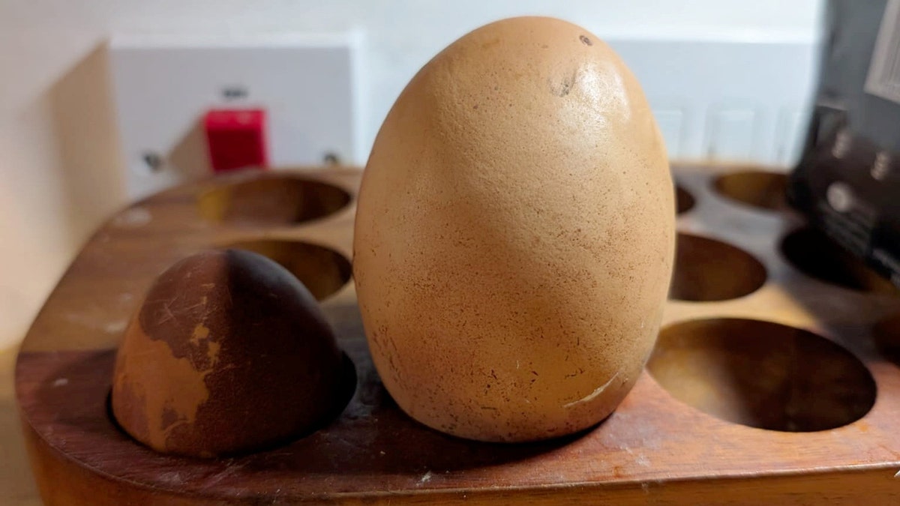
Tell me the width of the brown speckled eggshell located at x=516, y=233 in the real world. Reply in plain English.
I'd put it at 5.7cm.
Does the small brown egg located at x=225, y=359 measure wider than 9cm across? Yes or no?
no
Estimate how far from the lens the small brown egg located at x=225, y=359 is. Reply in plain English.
Its depth is about 22.2cm.
